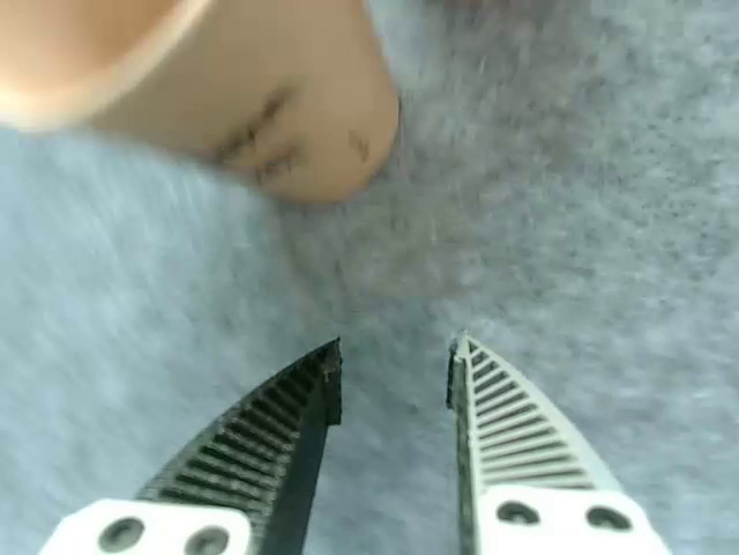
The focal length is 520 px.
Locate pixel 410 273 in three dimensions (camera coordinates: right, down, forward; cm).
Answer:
(1.1, -0.1, 14.5)

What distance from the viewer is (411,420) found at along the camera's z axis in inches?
5.45

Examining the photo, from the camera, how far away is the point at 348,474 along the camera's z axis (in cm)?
14.2

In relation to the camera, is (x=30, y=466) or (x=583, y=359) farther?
(x=30, y=466)

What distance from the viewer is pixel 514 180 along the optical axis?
13.9cm

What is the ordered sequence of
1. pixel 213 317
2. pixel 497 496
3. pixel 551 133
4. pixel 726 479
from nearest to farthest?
pixel 497 496
pixel 726 479
pixel 551 133
pixel 213 317

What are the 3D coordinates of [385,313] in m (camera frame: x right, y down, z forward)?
(0.004, 0.010, 0.145)

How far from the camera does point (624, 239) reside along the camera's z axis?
5.03 inches

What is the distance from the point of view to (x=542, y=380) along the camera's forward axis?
129 millimetres

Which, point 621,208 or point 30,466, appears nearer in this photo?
point 621,208

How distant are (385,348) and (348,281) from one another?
0.022 m

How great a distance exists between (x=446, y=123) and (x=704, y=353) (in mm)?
87

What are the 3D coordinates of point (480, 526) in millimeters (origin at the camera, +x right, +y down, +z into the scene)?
(15, 34, 71)

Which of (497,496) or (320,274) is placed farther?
(320,274)

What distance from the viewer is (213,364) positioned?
16.2cm

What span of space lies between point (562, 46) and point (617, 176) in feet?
0.127

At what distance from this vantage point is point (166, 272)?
6.87 inches

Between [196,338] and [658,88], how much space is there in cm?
14.7

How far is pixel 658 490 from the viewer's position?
118 millimetres

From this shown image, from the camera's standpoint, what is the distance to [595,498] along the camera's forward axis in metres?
0.077

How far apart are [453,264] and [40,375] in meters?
0.154

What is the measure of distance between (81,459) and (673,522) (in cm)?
17.6

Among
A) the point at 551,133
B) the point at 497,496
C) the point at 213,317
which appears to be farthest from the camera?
the point at 213,317
